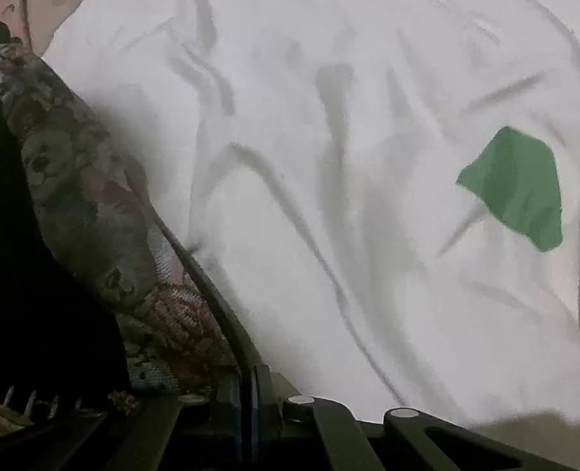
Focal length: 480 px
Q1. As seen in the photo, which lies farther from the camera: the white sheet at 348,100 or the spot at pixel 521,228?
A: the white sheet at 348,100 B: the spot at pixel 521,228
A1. A

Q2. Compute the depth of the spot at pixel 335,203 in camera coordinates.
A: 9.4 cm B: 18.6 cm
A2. B

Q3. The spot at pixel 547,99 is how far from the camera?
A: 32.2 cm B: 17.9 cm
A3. B

